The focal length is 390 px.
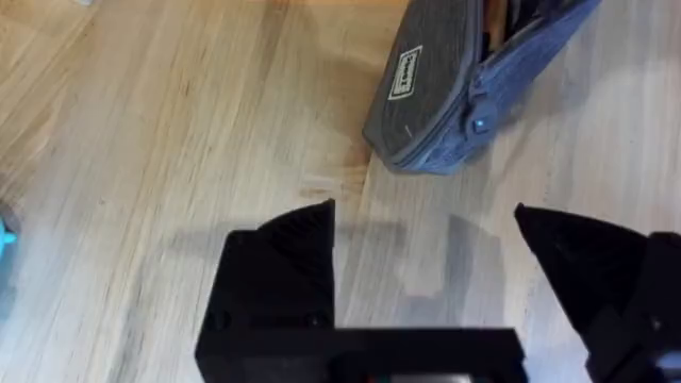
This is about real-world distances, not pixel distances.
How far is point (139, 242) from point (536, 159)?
305 millimetres

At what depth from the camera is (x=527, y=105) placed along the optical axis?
0.313m

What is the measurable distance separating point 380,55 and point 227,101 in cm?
12.6

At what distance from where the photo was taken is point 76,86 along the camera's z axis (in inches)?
11.31

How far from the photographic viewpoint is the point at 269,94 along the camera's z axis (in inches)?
11.72

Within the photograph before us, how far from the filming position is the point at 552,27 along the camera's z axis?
8.58 inches

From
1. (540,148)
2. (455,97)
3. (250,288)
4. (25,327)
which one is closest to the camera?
(250,288)

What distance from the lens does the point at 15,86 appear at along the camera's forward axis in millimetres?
284

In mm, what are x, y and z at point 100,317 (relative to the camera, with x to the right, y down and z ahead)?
(-162, 83, 264)

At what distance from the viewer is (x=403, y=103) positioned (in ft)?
0.837

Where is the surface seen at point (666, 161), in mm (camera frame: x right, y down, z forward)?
(267, -28, 314)

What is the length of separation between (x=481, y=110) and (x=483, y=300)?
5.63 inches

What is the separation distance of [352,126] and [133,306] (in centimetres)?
20.3

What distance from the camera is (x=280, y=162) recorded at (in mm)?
290

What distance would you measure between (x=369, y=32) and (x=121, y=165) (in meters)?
0.215

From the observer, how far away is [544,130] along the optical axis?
310mm

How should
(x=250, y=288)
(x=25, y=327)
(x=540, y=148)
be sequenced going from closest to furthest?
(x=250, y=288) < (x=25, y=327) < (x=540, y=148)

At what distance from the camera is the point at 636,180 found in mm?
310

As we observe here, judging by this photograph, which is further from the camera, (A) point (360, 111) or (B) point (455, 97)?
(A) point (360, 111)

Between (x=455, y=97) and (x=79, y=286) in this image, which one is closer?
(x=455, y=97)

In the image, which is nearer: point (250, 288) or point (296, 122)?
point (250, 288)

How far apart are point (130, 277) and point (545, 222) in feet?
0.855

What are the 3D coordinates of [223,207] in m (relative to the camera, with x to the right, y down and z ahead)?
(-0.083, 0.009, 0.282)
